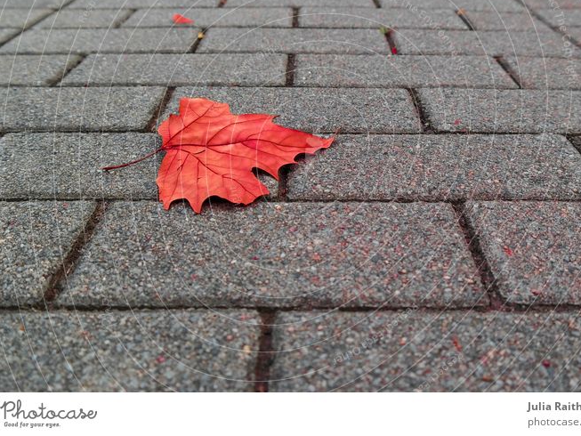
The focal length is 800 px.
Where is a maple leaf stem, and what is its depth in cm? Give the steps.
Position in the image: (134, 161)
Endpoints: (105, 171), (163, 149)
Size in pixels = √((163 − 105)² + (171 − 149)²) = 62 px
True size ≈ 3.6 cm
Depth = focal length × true size / size in pixels = 800 × 3.6 / 62 = 46.5 cm
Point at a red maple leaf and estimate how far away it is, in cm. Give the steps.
Position in the image: (222, 153)
Endpoints: (105, 169), (333, 139)
Size in pixels = √((333 − 105)² + (169 − 139)²) = 230 px
True size ≈ 13.4 cm
Depth = focal length × true size / size in pixels = 800 × 13.4 / 230 = 46.6 cm
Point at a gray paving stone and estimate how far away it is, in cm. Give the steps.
Position in the image: (279, 255)
Endpoints: (80, 262), (472, 259)
Size in pixels = √((472 − 80)² + (262 − 259)²) = 392 px
True size ≈ 19.2 cm
Depth = focal length × true size / size in pixels = 800 × 19.2 / 392 = 39.2 cm
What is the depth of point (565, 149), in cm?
49.4
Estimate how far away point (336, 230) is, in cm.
41.0
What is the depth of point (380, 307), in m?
0.365
